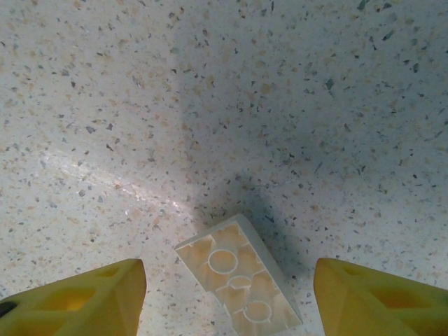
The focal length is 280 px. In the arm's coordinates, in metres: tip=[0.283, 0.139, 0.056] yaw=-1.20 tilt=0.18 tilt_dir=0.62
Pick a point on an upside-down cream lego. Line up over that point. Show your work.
Upside-down cream lego: at (238, 283)
Spot straight below the gripper: (231, 235)
Gap right in the image ≈ 0.002 m
Gap up in the image ≈ -0.027 m
Image right, in the arm's axes = (cos(yaw), sin(yaw)) = (cos(-1.20), sin(-1.20)) = (0.362, -0.932)
Image up, in the arm's axes = (-sin(yaw), cos(yaw)) = (0.932, 0.362)
Move = gap right * image right + gap up * image up = 0.002 * (0.362, -0.932) + (-0.027) * (0.932, 0.362) = (-0.024, -0.012) m
Goal = tip + move = (0.283, 0.139) + (-0.024, -0.012) = (0.259, 0.127) m
Distance to move = sqrt((-0.024)^2 + (-0.012)^2) = 0.027 m
Lined up to begin with (within 0.02 m)? 0.027 >= 0.02, so no
